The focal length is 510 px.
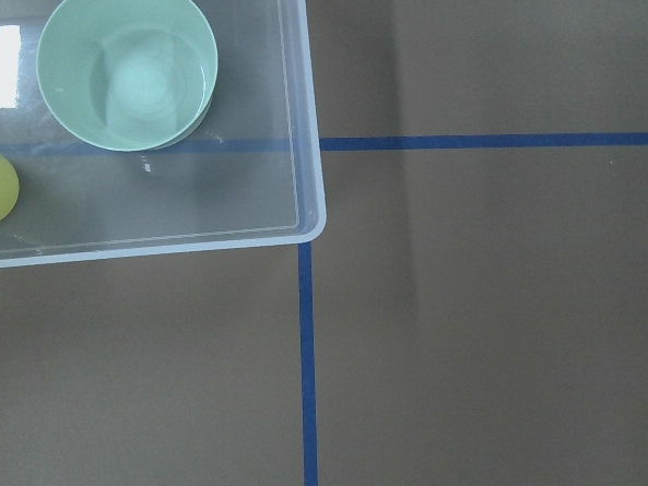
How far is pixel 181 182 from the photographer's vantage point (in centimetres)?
38.4

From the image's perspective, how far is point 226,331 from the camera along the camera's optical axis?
0.380m

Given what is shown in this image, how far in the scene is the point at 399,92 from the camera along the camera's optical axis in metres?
0.395

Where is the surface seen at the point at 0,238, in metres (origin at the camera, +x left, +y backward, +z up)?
(0.239, -0.375, 0.003)

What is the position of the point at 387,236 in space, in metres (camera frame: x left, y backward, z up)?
(-0.049, -0.390, 0.005)

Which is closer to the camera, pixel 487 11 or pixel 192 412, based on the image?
pixel 192 412

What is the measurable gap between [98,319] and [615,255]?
1.306 feet

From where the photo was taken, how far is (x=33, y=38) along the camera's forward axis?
1.262ft

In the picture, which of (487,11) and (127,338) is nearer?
(127,338)

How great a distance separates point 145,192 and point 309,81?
160mm

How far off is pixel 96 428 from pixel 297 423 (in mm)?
147

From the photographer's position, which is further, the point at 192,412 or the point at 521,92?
the point at 521,92

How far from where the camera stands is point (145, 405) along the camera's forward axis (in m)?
0.374

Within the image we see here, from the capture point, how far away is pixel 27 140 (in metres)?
0.380

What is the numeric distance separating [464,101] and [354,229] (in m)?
0.133

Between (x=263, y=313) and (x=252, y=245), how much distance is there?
108 mm

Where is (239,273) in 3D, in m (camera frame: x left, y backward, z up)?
(0.063, -0.383, -0.023)

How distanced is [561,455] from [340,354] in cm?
18.7

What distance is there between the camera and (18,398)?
0.370m

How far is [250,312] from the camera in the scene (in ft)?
1.251

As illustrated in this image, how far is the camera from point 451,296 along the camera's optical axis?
39.0 centimetres
